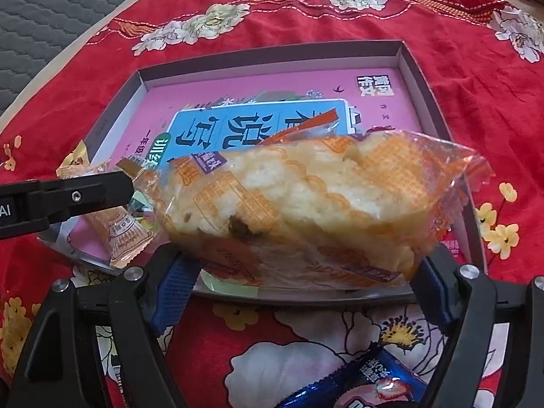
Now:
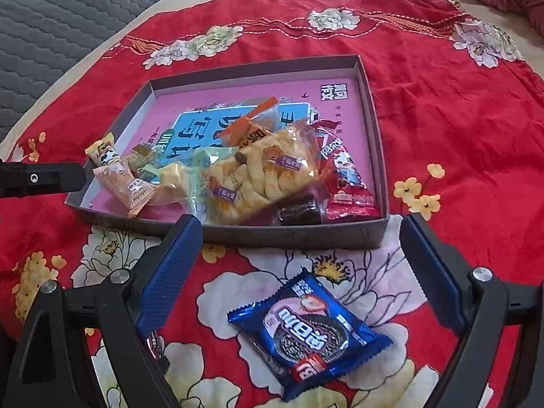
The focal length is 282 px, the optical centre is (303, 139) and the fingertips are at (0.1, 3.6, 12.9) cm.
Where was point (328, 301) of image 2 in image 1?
[409, 382]
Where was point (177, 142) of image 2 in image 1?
[175, 151]
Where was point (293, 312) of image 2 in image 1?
[366, 403]
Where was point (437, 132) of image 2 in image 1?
[503, 141]
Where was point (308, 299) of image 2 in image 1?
[384, 384]
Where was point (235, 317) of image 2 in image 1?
[283, 407]
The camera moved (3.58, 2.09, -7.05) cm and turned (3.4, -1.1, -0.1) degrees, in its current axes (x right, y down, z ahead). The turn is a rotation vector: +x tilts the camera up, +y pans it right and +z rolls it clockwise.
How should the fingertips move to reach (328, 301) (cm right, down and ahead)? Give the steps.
Match in image 1: (409, 382)
Lens distortion: too large to triangulate
Depth ~ 15.1 cm
Right of the camera ~ 1.5 cm
Down from the camera ~ 9.8 cm
Offset = (right, down, depth) - fingertips = (1.5, 9.8, 15.1) - (0.1, 3.6, 12.9) = (1.4, 6.2, 2.2) cm
Between the fingers? no
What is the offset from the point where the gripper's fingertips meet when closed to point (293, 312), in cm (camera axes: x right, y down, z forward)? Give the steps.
Match in image 1: (366, 403)
Lens distortion: too large to triangulate
Depth ~ 14.6 cm
Right of the camera ~ -0.6 cm
Down from the camera ~ 10.3 cm
Offset = (right, down, depth) - fingertips = (-0.6, 10.3, 14.6) - (0.1, 3.6, 12.9) = (-0.7, 6.7, 1.7) cm
Between the fingers? no
